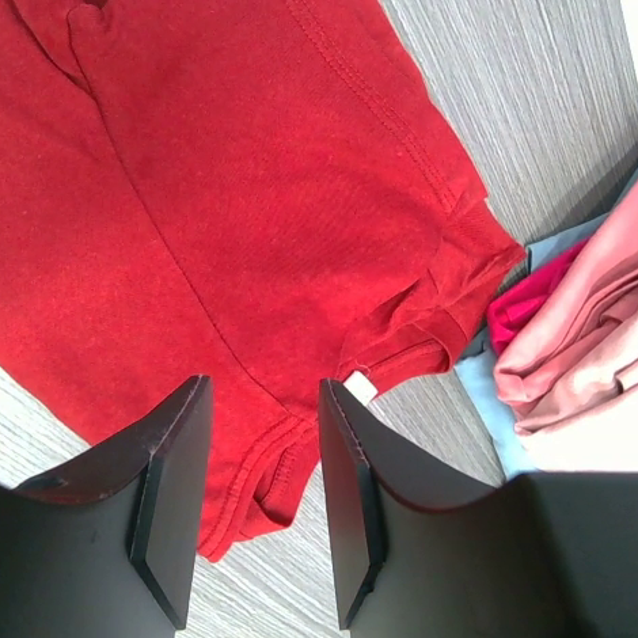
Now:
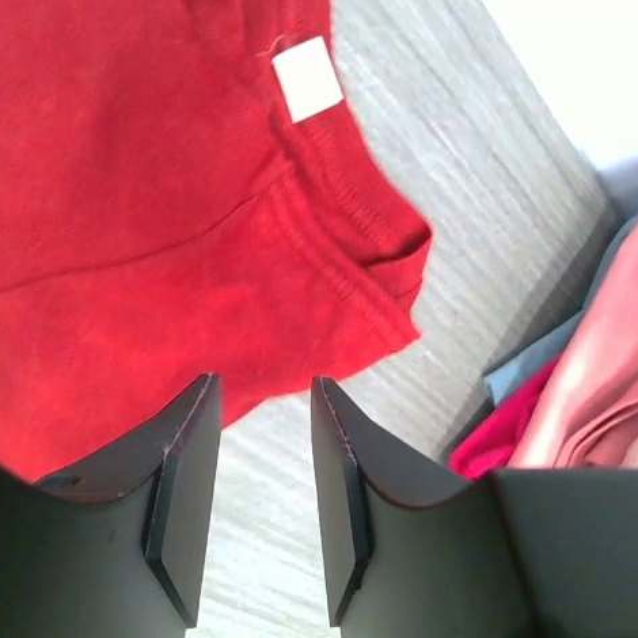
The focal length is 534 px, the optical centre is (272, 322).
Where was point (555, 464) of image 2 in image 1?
[577, 317]
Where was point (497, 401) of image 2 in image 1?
[534, 266]
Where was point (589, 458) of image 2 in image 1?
[608, 313]
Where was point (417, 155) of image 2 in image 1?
[524, 28]
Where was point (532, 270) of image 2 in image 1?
[580, 166]
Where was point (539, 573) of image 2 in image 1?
on the gripper
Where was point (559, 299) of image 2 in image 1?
[593, 200]
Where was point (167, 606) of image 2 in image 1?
on the gripper
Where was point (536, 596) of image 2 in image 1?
on the gripper
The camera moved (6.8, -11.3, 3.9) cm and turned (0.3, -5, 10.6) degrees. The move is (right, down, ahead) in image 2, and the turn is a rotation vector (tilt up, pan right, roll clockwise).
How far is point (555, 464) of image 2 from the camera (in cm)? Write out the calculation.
Match in image 1: (577, 317)
Lens distortion: small
With the camera's turn undone = (577, 317) rotated by (-0.3, 5, -10.6) degrees = (635, 256)
Shift in y = 256 - 464 = -208 px
Pixels from centre = 256 - 322 = -66 px
Depth = (focal length × move down - pixels from centre × move ahead) / shift = (534 × (-11.3) - (-66) × 3.9) / (-208) = (-6034.2 - (-257.4)) / (-208) = -5776.8 / (-208) = 27.8 cm
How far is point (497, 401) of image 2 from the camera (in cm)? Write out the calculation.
Match in image 1: (534, 266)
Lens distortion: small
With the camera's turn undone = (534, 266) rotated by (-0.3, 5, -10.6) degrees = (578, 212)
Shift in y = 212 - 401 = -189 px
Pixels from centre = 212 - 322 = -110 px
Depth = (focal length × move down - pixels from centre × move ahead) / shift = (534 × (-11.3) - (-110) × 3.9) / (-189) = (-6034.2 - (-429)) / (-189) = -5605.2 / (-189) = 29.7 cm
